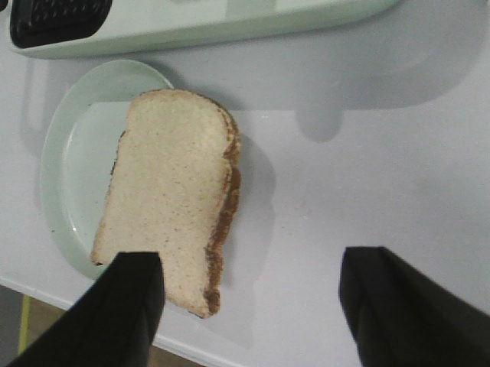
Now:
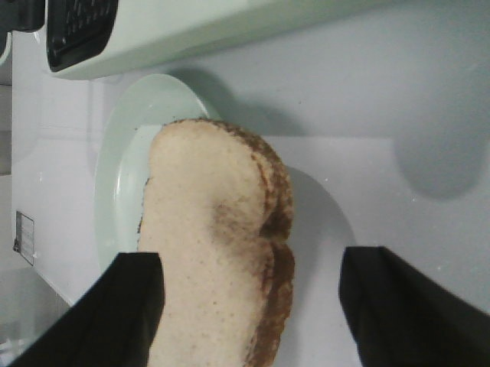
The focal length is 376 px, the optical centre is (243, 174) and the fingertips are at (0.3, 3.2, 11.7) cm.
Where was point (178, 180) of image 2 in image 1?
[156, 130]
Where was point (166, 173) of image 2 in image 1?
[143, 126]
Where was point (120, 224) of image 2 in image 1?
[67, 185]
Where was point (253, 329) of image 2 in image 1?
[217, 214]
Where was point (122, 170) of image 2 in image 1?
[71, 140]
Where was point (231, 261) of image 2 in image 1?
[201, 177]
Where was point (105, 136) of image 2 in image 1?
[59, 110]
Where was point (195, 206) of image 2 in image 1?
[171, 145]
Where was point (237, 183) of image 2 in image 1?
[206, 128]
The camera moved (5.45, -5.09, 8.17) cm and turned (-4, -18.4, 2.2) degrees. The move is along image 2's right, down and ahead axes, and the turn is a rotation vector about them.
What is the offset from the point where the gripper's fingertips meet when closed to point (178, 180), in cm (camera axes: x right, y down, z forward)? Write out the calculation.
Same point in image 1: (156, 130)
Lens distortion: small
Without the rotation = (156, 130) rotated by (4, 18.4, -2.2) degrees = (276, 105)
Shift in x = 276 − 178 = 98 px
Pixels from centre = 276 − 243 = 33 px
Depth = (focal length × move right − pixels from centre × move ahead) ÷ shift = (376 × 5.45 − 33 × 8.17) ÷ 98 = (2049.2 − 269.61) ÷ 98 = 1779.59 ÷ 98 = 18.2 cm
Right of the camera = (x − centre x) × depth ÷ focal length = (178 − 243) × 18.2 ÷ 376 = -3.1 cm
Down from the camera = (y − centre y) × depth ÷ focal length = (180 − 174) × 18.2 ÷ 376 = 0.3 cm
From the fingertips = (right, down, depth) − fingertips = (-3.1, 0.3, 18.2) − (0.3, 3.2, 11.7) = (-3.4, -2.9, 6.5) cm
Would the fingertips close on that exact spot? no
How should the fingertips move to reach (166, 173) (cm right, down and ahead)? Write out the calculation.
Same point in image 1: (143, 126)
Lens distortion: small
Without the rotation = (143, 126) rotated by (4, 18.4, -2.2) degrees = (263, 102)
Shift in x = 263 − 166 = 97 px
Pixels from centre = 263 − 243 = 20 px
Depth = (focal length × move right − pixels from centre × move ahead) ÷ shift = (376 × 5.45 − 20 × 8.17) ÷ 97 = (2049.2 − 163.4) ÷ 97 = 1885.8 ÷ 97 = 19.4 cm
Right of the camera = (x − centre x) × depth ÷ focal length = (166 − 243) × 19.4 ÷ 376 = -4.0 cm
Down from the camera = (y − centre y) × depth ÷ focal length = (173 − 174) × 19.4 ÷ 376 = -0.1 cm
From the fingertips = (right, down, depth) − fingertips = (-4.0, -0.1, 19.4) − (0.3, 3.2, 11.7) = (-4.3, -3.3, 7.7) cm
Would the fingertips close on that exact spot? no
